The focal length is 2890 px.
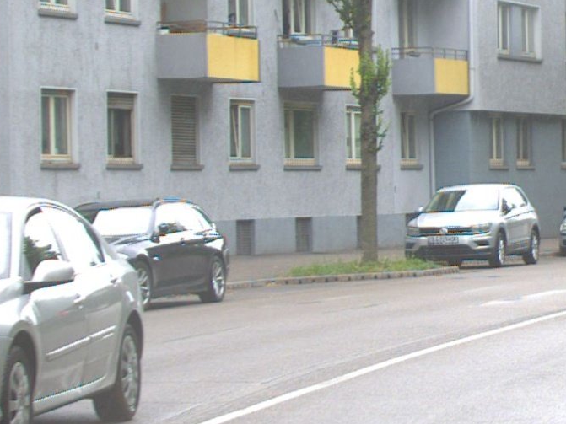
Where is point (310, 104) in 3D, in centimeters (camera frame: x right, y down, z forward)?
(59, -227, 6181)

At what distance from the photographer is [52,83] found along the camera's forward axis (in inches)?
2013

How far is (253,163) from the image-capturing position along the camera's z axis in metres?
59.2

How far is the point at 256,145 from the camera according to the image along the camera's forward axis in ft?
195

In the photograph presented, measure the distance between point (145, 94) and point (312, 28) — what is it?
35.3ft

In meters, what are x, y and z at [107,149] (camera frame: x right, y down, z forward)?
(-3.21, -1.13, 53.08)

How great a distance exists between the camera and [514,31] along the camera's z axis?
7067 cm

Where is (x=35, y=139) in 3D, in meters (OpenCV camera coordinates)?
(-4.32, -1.25, 50.66)

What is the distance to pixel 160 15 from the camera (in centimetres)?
5540

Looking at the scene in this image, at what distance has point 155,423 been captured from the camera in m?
18.4

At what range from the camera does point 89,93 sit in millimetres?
52794

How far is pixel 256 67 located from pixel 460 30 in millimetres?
14532

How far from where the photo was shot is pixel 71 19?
51.8 meters

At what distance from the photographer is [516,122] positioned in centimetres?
7177
